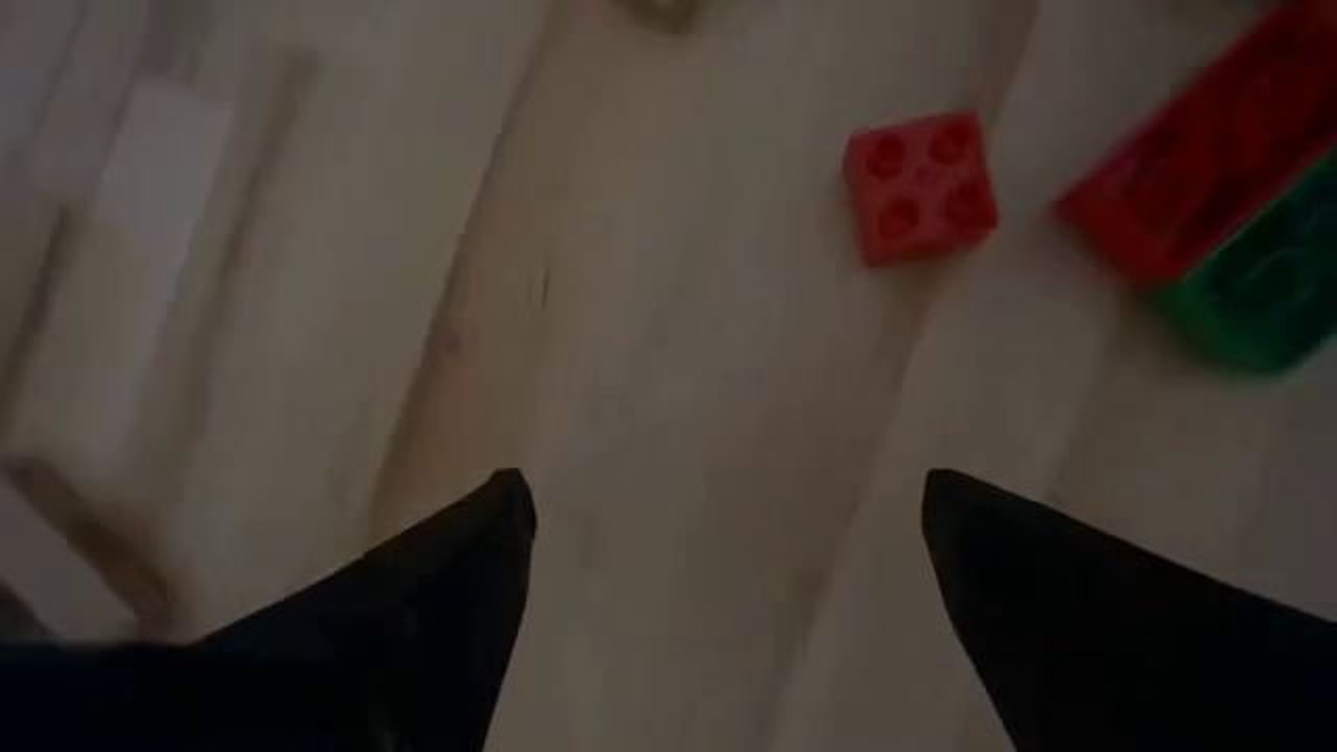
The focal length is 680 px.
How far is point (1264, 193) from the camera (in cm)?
15.7
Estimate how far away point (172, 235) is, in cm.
22.7
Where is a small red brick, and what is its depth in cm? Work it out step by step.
Position in the image: (918, 186)
Endpoints: (906, 121), (933, 255)
Apparent size = sqrt((933 - 906)^2 + (255 - 121)^2) = 137 px
Actual size: about 3.5 cm
Depth = focal length * actual size / apparent size = 680 * 3.5 / 137 = 17.4 cm
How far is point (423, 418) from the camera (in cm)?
21.1
